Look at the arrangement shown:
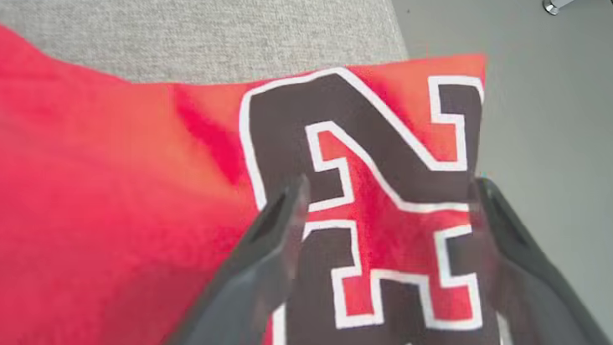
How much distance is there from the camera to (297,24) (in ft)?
0.674

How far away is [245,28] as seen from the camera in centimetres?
19.4

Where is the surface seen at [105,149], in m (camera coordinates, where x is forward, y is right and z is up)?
(0.152, -0.068, 0.008)

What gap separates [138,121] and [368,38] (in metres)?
0.126

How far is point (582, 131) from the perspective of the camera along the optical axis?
82.8 cm

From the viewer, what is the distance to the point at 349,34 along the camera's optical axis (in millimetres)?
216

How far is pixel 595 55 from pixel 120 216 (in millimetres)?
1086

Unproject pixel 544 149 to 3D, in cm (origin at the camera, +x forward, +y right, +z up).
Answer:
(79.4, 49.5, 4.6)

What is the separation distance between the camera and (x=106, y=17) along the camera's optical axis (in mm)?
174

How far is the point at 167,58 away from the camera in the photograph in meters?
0.178

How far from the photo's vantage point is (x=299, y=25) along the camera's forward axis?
0.205 metres

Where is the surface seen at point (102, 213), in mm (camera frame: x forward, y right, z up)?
(143, -65, -13)

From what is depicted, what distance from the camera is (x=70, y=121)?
0.153 metres

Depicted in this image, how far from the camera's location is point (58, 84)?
0.154 meters
